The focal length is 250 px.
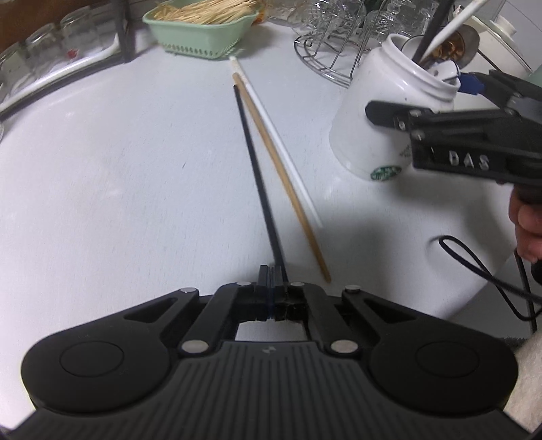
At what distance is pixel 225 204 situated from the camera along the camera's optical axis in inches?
7.83

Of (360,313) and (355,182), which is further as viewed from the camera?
(355,182)

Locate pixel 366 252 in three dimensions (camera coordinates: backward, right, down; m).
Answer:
(-0.200, 0.079, 0.032)

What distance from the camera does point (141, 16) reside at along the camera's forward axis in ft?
1.04

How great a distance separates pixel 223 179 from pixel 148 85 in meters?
0.17

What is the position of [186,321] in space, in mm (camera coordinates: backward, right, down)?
(-79, -29, 37)

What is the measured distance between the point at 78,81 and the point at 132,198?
0.784 feet

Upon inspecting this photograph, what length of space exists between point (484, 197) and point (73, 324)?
48.3cm

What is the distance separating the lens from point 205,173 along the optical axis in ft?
0.68

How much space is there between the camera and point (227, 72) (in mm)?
273

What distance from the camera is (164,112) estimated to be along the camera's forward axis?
23.2cm

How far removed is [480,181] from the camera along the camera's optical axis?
0.28 metres

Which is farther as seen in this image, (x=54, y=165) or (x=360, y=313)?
(x=54, y=165)

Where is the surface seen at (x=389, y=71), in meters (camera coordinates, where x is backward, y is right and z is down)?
(-0.144, 0.084, -0.100)

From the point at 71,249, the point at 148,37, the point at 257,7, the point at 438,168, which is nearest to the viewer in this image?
the point at 438,168

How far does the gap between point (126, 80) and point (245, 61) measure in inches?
6.15

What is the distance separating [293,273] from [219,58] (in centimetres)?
28.2

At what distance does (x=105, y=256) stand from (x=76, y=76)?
0.28 metres

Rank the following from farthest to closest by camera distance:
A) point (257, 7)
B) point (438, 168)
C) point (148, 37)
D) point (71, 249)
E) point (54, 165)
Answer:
point (148, 37) > point (257, 7) > point (54, 165) > point (71, 249) > point (438, 168)

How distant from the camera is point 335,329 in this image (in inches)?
2.63

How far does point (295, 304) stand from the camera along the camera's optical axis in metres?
0.10

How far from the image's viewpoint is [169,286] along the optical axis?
0.541 ft

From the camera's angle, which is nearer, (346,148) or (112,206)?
(112,206)
